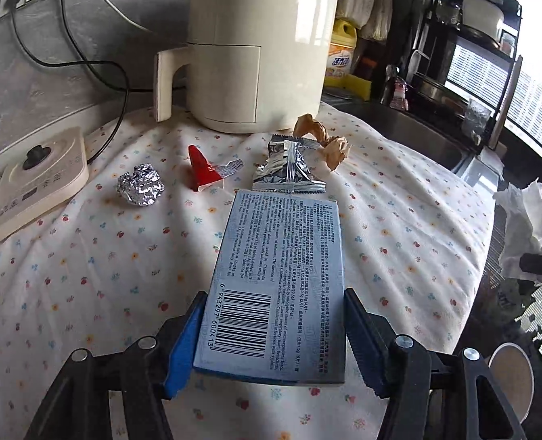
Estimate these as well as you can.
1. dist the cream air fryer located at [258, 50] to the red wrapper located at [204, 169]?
around 16.8 centimeters
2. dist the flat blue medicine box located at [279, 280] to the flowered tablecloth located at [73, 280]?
around 18.2 centimeters
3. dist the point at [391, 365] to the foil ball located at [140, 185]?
around 22.9 centimeters
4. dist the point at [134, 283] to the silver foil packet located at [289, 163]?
around 18.7 centimeters
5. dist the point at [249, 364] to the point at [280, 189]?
around 19.7 centimeters
